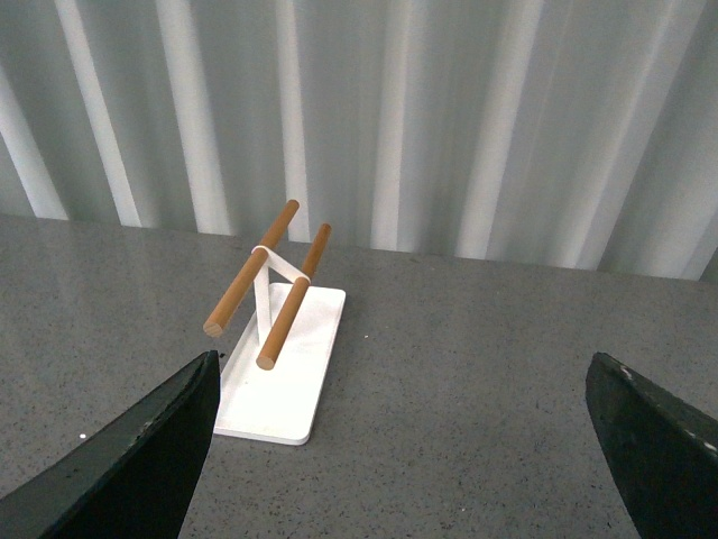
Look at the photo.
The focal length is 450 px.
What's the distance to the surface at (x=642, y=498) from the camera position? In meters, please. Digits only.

0.083

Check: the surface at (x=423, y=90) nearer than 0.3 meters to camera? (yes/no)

no

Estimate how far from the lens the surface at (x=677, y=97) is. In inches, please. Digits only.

23.5

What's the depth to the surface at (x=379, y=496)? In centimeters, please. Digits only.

37.5

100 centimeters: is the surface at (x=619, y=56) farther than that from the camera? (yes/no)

no

